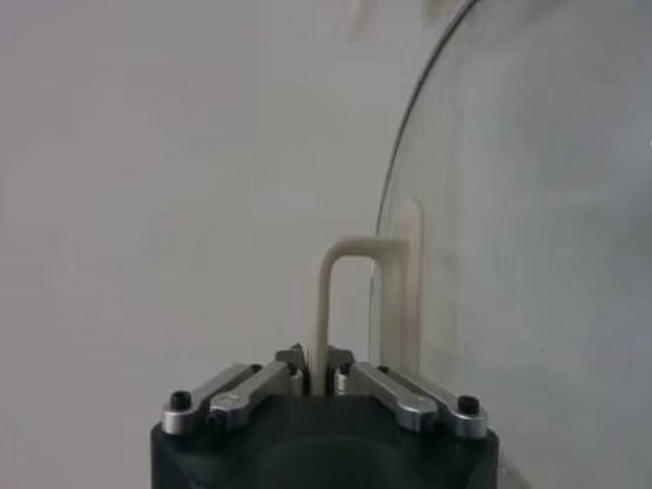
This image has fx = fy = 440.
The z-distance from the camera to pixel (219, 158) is 56.0 centimeters.
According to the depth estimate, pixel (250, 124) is 55.9 centimeters from the camera.
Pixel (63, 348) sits 55.9 centimeters from the camera.
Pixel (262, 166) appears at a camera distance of 56.0 centimeters.
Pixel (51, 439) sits 56.1 centimeters from the camera.
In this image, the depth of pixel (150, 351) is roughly 56.2 centimeters.
